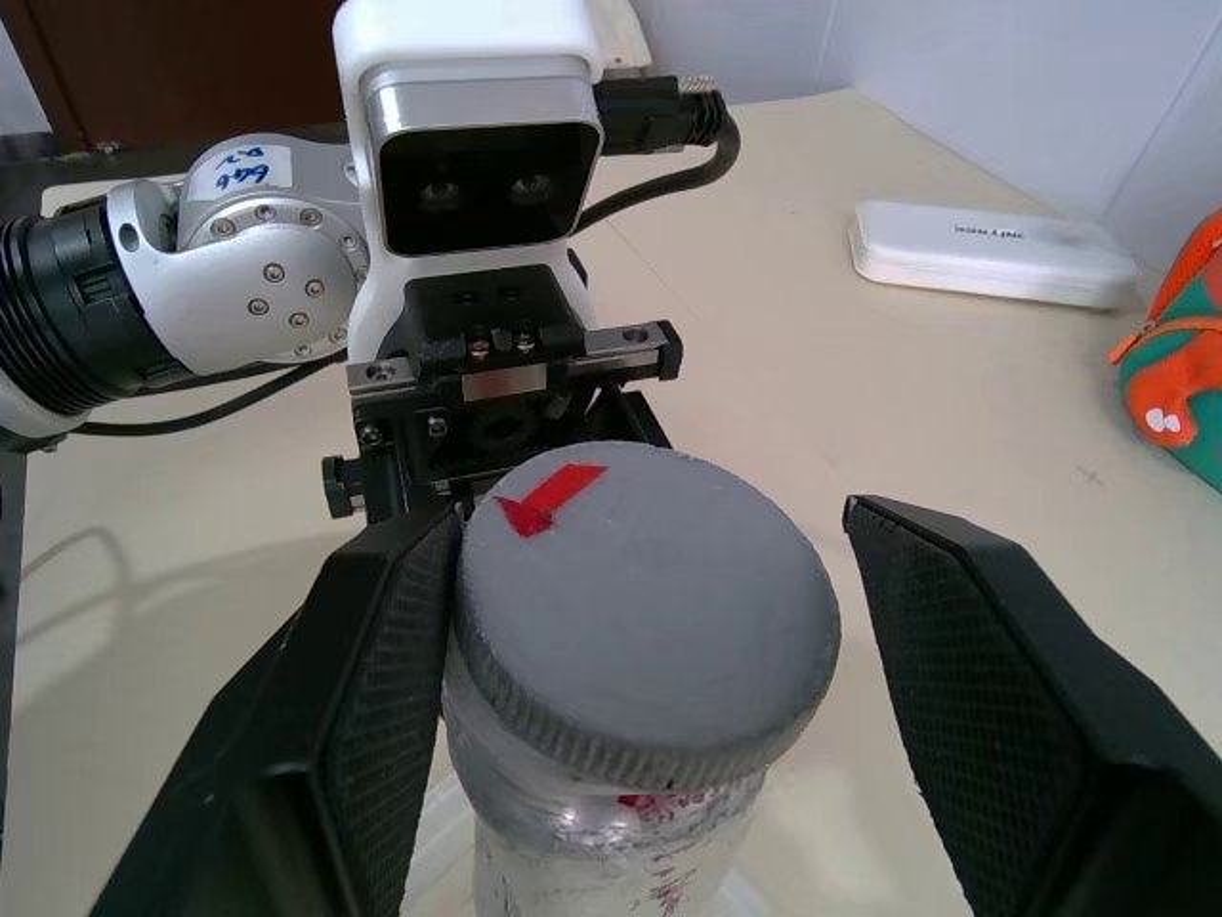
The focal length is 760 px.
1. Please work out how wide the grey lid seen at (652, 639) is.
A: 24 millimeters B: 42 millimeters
B
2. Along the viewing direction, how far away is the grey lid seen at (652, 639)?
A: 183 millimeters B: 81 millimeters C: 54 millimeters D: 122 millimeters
B
